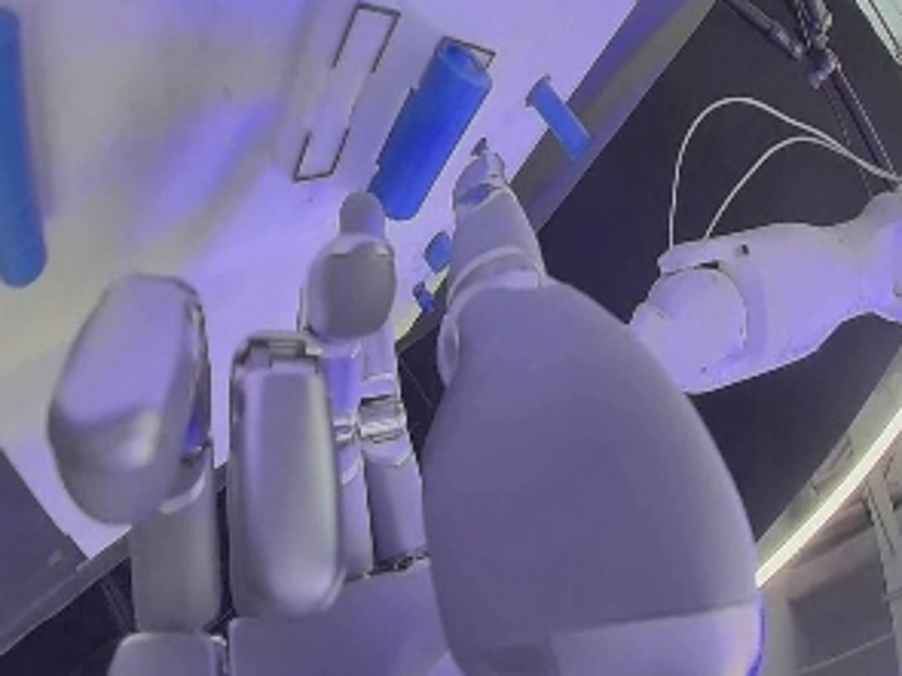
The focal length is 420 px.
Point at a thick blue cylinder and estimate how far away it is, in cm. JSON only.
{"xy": [454, 87], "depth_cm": 14.0}
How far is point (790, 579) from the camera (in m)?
1.961
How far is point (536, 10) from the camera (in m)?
0.191
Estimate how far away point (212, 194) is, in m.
0.128
